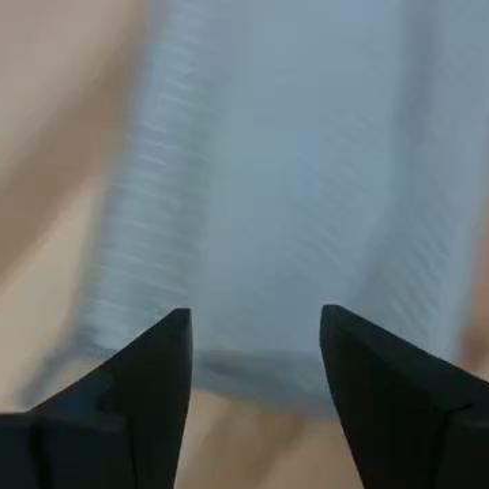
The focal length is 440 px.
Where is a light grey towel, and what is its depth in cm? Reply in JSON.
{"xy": [301, 181], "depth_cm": 18.2}
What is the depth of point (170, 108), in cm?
18.2
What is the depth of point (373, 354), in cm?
7.7
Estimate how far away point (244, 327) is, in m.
0.178
